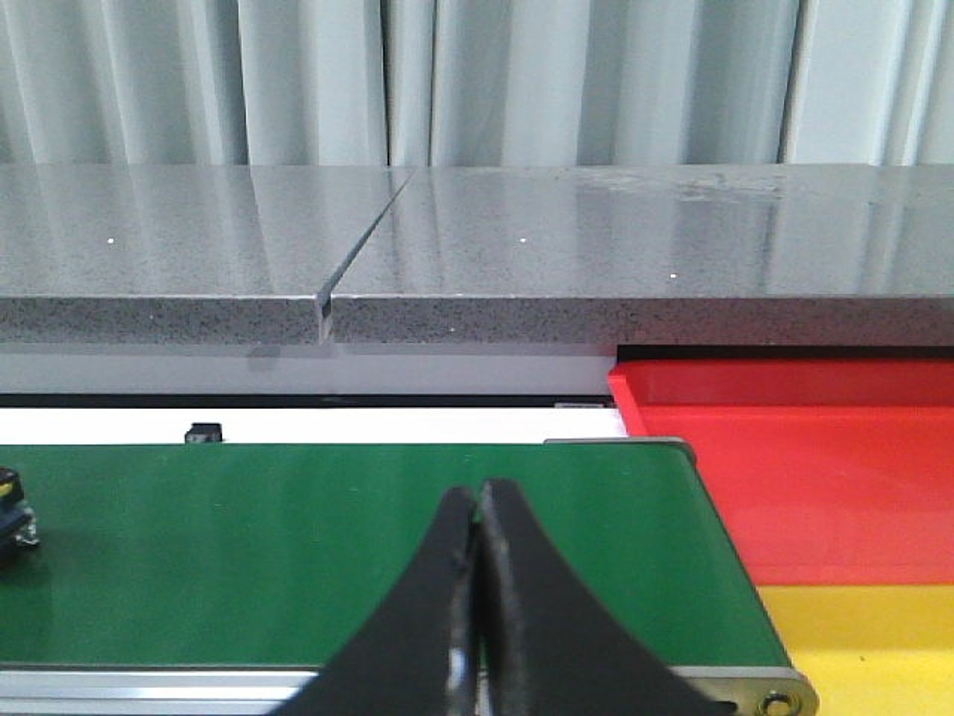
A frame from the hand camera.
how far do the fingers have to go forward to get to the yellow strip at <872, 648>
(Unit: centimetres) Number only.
17.4

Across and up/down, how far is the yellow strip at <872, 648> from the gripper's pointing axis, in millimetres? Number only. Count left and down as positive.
(-181, 182)

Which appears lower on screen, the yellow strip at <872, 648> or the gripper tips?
the yellow strip at <872, 648>

